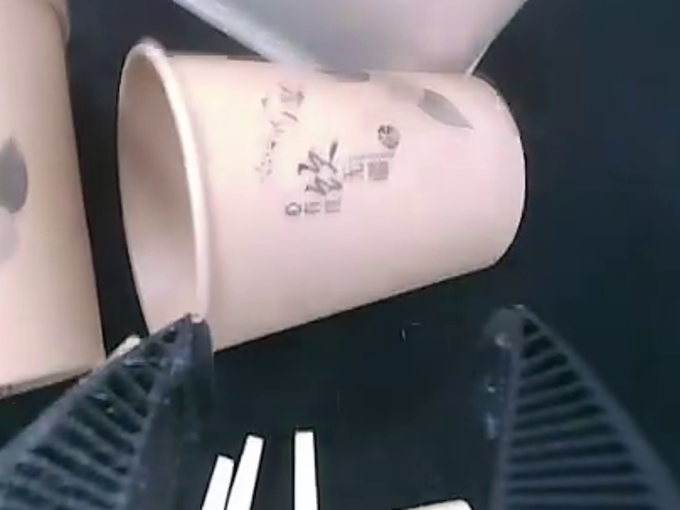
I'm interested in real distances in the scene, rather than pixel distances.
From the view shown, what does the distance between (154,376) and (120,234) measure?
4.16 inches

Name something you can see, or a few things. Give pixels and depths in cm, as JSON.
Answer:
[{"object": "script-printed paper cup", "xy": [324, 202], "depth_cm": 15.2}]

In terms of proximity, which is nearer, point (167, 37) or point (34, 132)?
point (34, 132)

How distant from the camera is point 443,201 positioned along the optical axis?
17.2 centimetres

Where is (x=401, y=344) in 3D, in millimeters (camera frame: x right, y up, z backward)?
(18, -26, -219)

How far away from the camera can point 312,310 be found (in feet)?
0.547

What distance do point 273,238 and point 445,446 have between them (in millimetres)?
96

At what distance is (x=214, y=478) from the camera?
0.195m

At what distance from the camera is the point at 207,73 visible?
0.148 m

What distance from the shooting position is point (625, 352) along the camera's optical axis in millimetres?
235

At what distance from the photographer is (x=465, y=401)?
8.59 inches

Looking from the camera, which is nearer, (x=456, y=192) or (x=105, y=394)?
(x=105, y=394)

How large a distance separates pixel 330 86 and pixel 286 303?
0.048 meters

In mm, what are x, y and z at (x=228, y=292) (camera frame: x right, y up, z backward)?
(-21, -7, -144)

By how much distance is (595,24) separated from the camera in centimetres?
27.0

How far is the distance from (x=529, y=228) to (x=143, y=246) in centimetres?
11.8

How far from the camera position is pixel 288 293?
156 millimetres

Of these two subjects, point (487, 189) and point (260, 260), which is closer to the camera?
point (260, 260)
